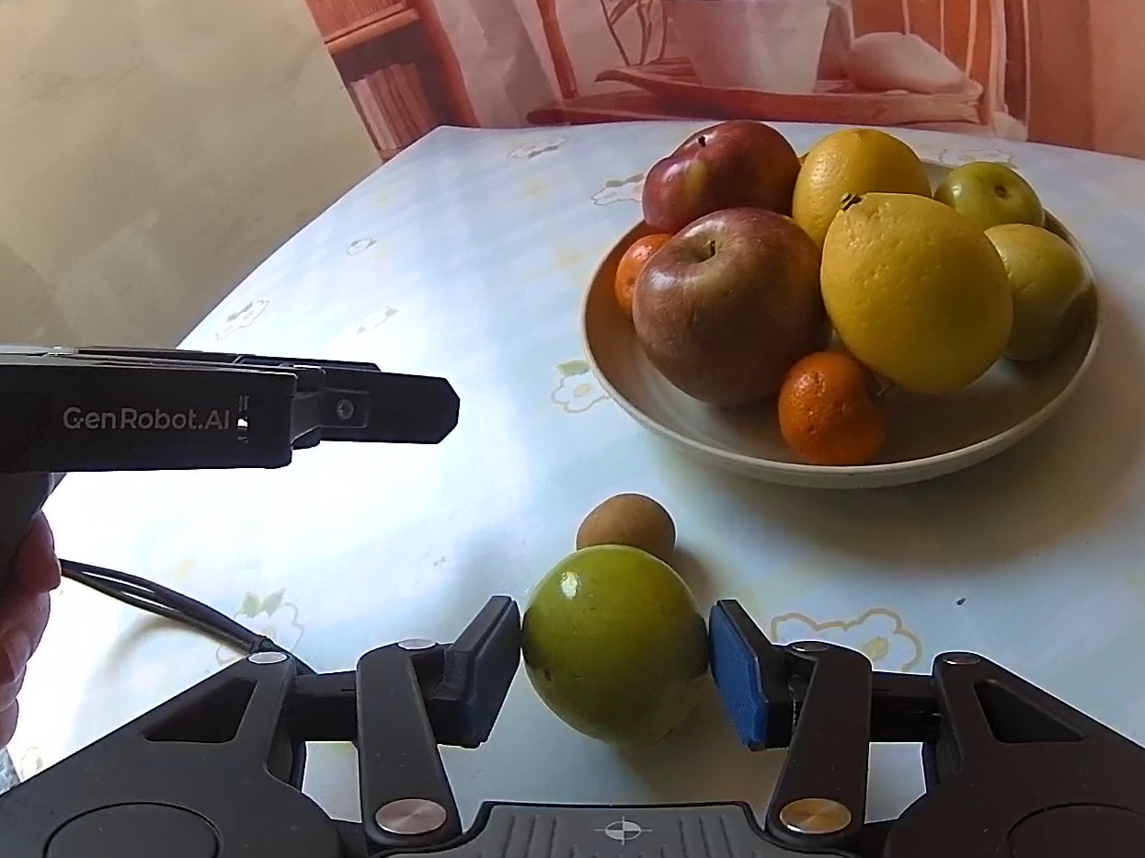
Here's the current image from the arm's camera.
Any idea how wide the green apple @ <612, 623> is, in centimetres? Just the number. 4.1
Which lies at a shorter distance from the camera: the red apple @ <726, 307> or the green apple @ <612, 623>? green apple
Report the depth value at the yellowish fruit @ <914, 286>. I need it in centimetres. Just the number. 16.7
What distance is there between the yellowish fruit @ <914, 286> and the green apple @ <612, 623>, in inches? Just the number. 4.6
